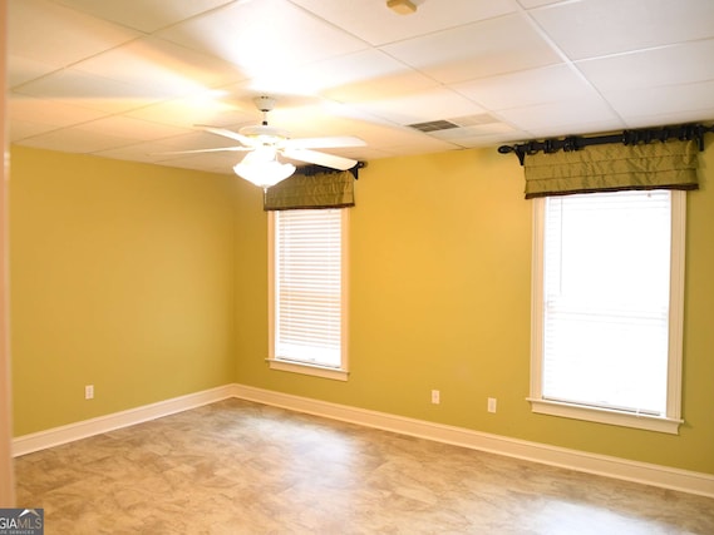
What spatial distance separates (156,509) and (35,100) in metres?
2.59

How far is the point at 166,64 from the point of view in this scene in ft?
7.68

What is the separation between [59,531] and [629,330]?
3.90 m

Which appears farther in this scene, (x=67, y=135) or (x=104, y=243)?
(x=104, y=243)

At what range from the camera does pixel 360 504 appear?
10.8ft

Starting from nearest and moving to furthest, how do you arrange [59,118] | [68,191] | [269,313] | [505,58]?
[505,58] → [59,118] → [68,191] → [269,313]

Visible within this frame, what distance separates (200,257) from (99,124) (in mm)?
2226

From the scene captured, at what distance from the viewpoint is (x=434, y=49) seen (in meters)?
2.14

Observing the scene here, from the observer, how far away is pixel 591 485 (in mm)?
3522

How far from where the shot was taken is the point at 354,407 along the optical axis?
16.2 feet

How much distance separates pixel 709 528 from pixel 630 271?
1653mm

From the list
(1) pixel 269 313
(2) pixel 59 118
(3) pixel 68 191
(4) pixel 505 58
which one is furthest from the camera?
(1) pixel 269 313

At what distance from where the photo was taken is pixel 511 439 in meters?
4.07

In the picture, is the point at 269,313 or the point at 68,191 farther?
the point at 269,313

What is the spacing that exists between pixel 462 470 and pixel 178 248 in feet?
11.5

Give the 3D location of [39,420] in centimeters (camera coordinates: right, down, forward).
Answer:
(-265, 128, 424)

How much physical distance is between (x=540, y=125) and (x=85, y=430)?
4534 mm

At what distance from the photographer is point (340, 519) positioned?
10.2 ft

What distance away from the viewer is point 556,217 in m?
3.85

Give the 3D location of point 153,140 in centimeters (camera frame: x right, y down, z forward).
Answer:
(-158, -98, 393)

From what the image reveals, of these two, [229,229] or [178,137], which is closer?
[178,137]

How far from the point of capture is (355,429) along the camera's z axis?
4.71m

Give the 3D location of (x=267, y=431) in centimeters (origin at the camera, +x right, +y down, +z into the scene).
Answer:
(-82, 151, 463)
